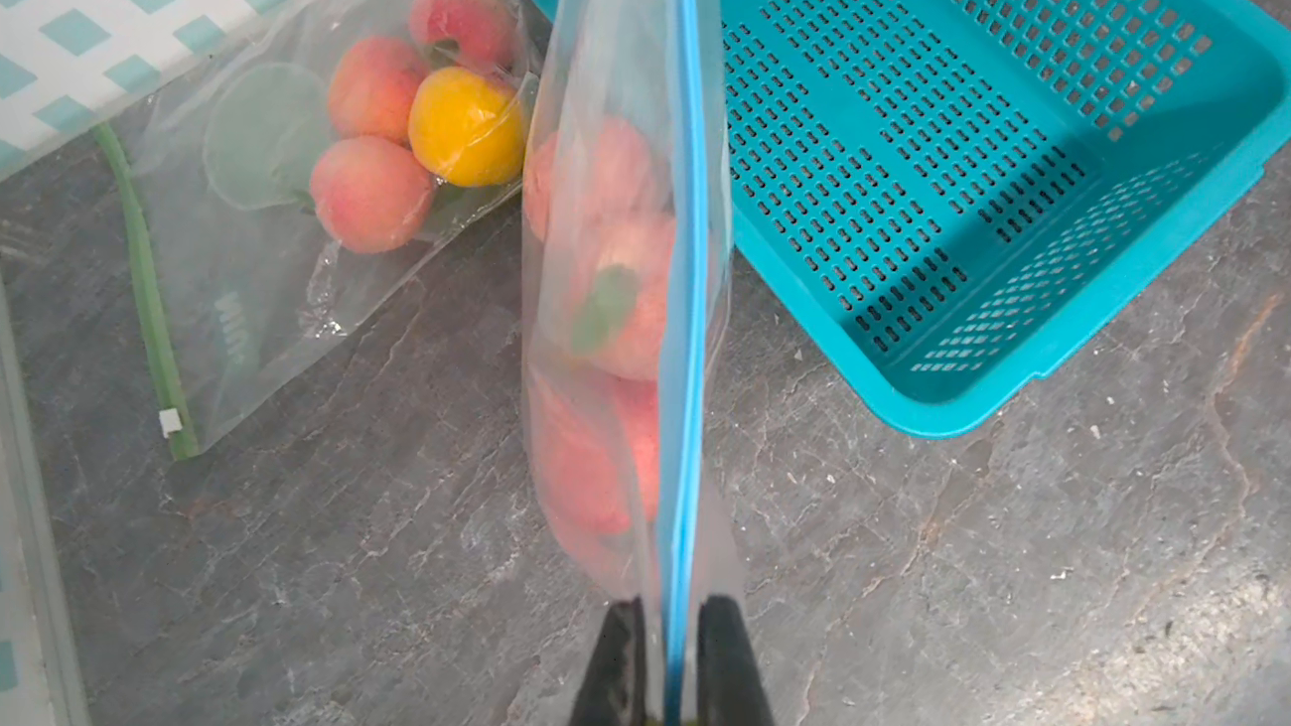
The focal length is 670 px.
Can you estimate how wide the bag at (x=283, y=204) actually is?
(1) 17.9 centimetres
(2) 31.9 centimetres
2

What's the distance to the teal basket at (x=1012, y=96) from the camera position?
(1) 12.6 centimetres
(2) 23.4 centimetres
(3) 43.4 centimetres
3

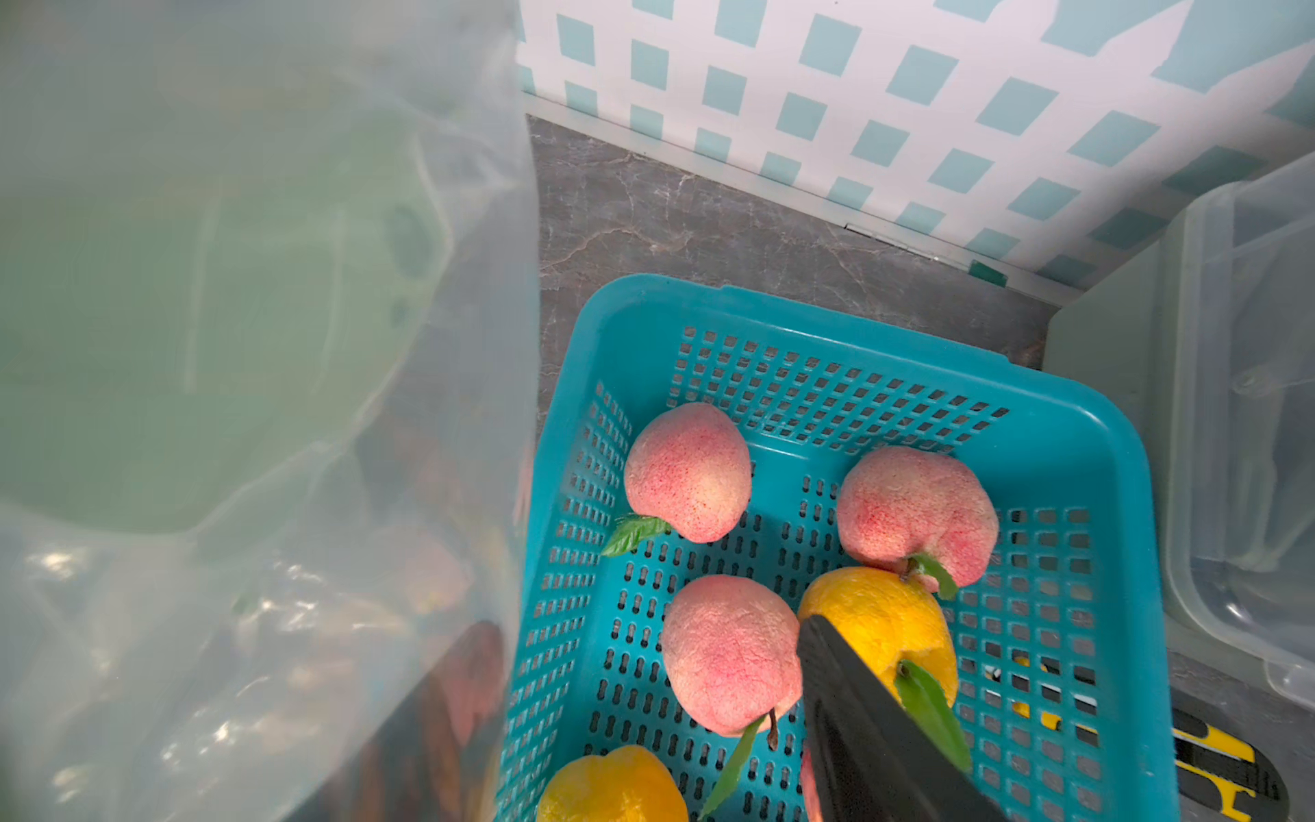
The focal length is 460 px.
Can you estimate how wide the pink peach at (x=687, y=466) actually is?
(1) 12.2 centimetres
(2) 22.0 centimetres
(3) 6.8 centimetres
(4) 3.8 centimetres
3

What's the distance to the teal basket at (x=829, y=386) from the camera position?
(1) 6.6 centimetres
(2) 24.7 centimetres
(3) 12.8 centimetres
2

